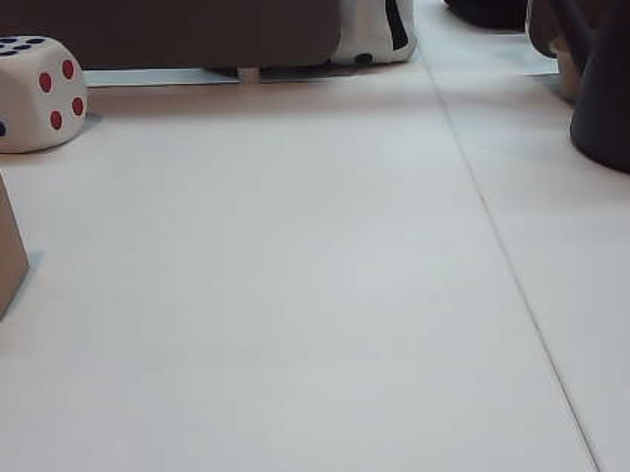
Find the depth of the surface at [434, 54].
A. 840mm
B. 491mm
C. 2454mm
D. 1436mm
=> A. 840mm
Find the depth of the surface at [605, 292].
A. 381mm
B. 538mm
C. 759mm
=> A. 381mm
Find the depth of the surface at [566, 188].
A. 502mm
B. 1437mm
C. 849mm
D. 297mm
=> A. 502mm
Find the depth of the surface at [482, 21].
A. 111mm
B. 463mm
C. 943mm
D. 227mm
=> C. 943mm
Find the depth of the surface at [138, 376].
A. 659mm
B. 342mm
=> B. 342mm
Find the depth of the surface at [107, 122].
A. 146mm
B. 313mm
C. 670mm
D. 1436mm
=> C. 670mm
